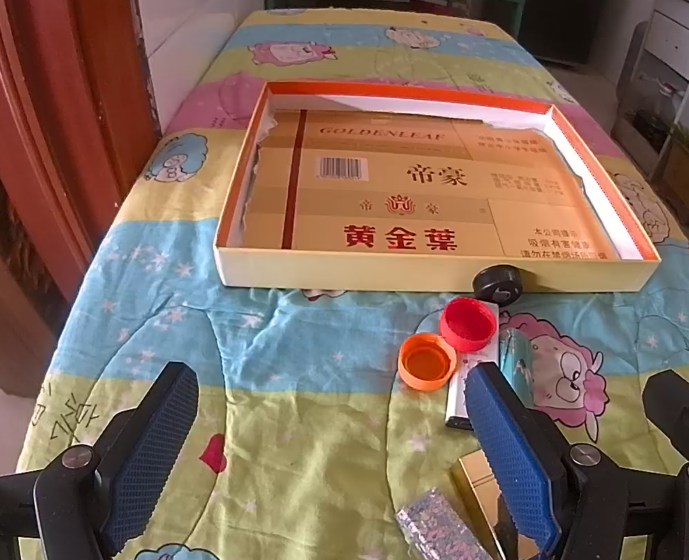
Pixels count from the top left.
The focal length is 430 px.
1. Please compare the cartoon quilt seen at (273, 403) and the shallow box tray seen at (434, 274) and say which is nearer to the camera.
A. the cartoon quilt
B. the shallow box tray
A.
2. Of the surface at (156, 167) and the surface at (341, 229), is the latter farther from the camera?
A. No
B. Yes
A.
3. Estimate how far the cartoon quilt seen at (273, 403) lies from the surface at (685, 362) in the physical scene.
A. 274 mm
B. 418 mm
A.
4. How much distance separates the camera from the surface at (134, 174)?
A. 197 mm
B. 335 mm
B.
5. Depth order question: does the surface at (685, 362) come after the surface at (253, 454) going away from the camera?
A. No
B. Yes
B.
6. Can you tell if the surface at (211, 233) is more than 110 mm away from the camera?
A. Yes
B. No
A.
